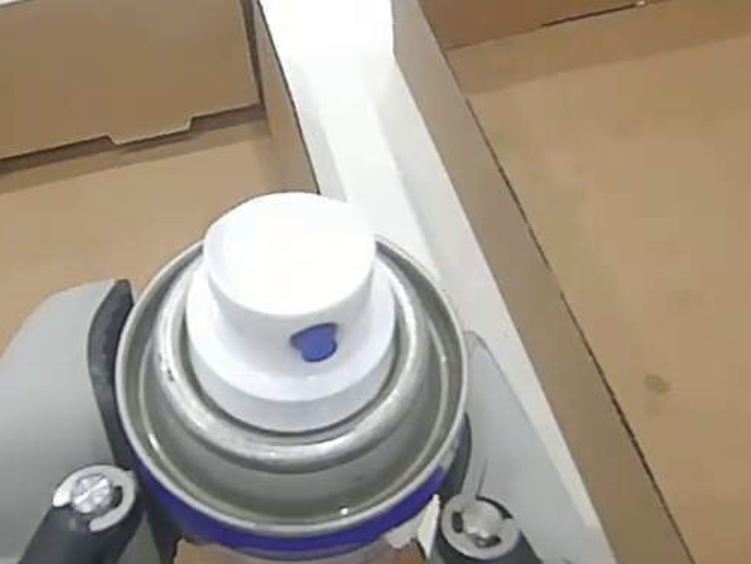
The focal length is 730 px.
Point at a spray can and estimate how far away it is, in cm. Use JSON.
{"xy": [291, 364], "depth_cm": 8.9}
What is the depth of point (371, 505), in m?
0.096
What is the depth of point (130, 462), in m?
0.107
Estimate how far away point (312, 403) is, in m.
0.090
